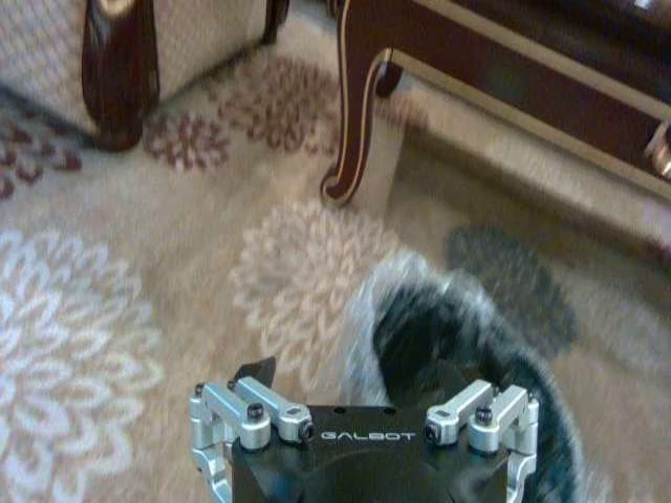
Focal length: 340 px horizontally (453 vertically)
Relative to the camera, the point at 640,60 sits at a depth of 58.6 centimetres.
The point at 391,181 sits 102.9 centimetres from the camera.
Measured from the camera, the closer of the point at 356,223 and the point at 507,218 is the point at 356,223.
From where the picture was taken, the point at 109,259 is about 60.4 centimetres away.
Measured from the camera, the point at 31,70 is 65.2 centimetres away.
